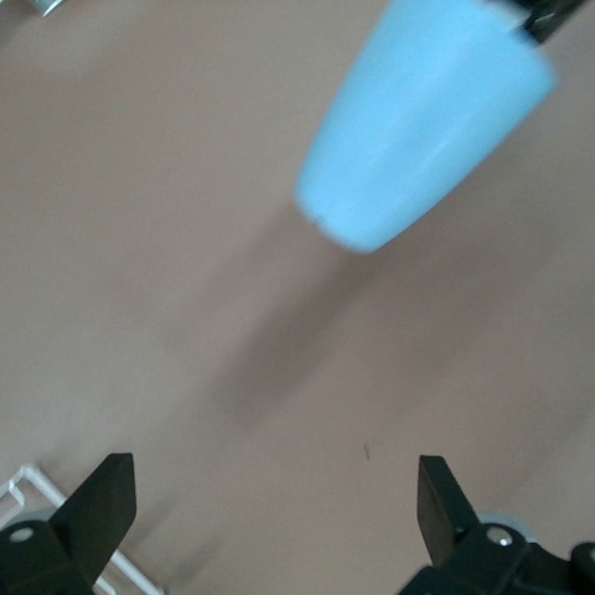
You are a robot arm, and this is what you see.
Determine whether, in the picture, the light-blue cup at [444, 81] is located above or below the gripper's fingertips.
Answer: In the picture, the light-blue cup at [444, 81] is above the gripper's fingertips.
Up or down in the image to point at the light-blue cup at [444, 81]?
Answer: It's up.
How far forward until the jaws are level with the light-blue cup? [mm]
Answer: It's 114 millimetres.
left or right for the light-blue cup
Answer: I'm going with right.
